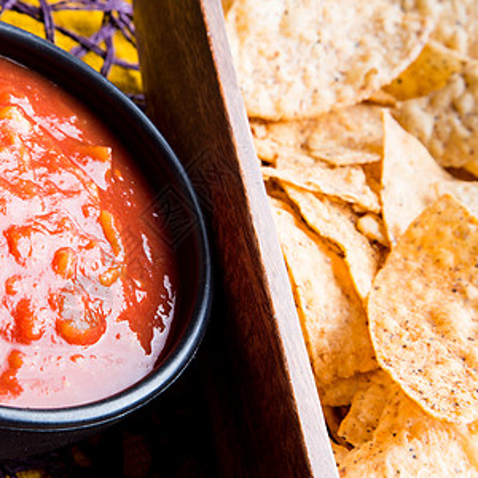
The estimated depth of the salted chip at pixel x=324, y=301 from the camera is 32.7 cm.
